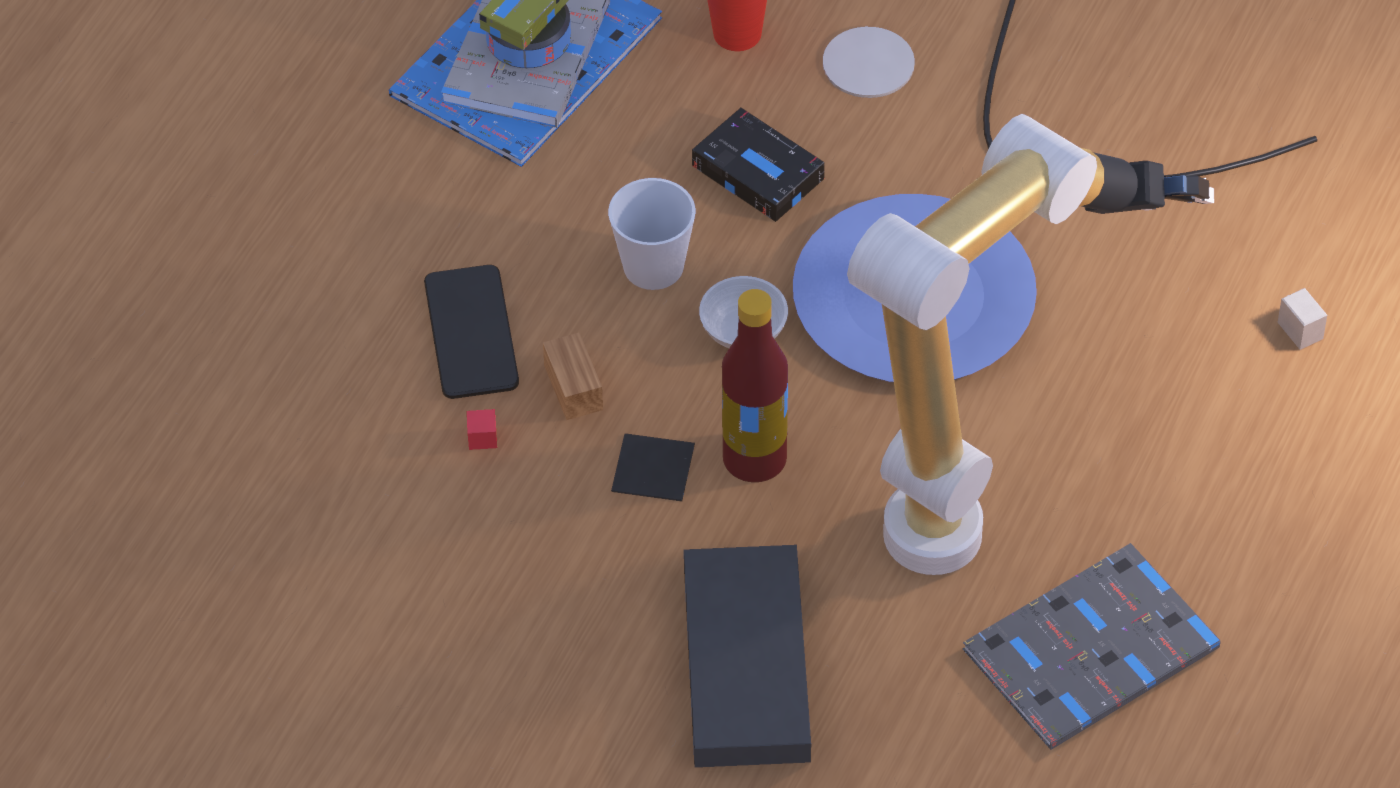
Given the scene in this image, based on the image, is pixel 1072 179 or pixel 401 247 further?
pixel 401 247

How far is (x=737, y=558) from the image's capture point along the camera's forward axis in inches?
149.04

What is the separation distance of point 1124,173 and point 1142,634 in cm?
41.4

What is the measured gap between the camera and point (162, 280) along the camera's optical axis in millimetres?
4030

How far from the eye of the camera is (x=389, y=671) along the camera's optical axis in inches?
147.77

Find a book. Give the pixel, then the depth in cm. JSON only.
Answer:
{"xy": [1091, 645], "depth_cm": 374.9}

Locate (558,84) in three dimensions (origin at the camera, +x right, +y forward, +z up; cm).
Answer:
(-14.0, 414.2, 30.7)

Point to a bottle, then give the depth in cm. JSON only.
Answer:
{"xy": [754, 394], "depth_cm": 376.9}

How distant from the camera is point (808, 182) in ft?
13.366

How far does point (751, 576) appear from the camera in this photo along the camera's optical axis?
3.773 meters

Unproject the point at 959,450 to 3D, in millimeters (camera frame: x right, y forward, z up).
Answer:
(230, 3701, -50)

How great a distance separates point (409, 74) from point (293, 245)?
0.236 meters

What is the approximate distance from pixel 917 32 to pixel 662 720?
2.820 ft

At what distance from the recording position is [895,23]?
422.2cm

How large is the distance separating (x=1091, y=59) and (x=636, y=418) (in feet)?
2.086

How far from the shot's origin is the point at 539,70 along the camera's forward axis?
13.627 feet

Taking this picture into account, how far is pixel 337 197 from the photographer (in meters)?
4.091

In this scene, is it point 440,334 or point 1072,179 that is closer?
point 1072,179
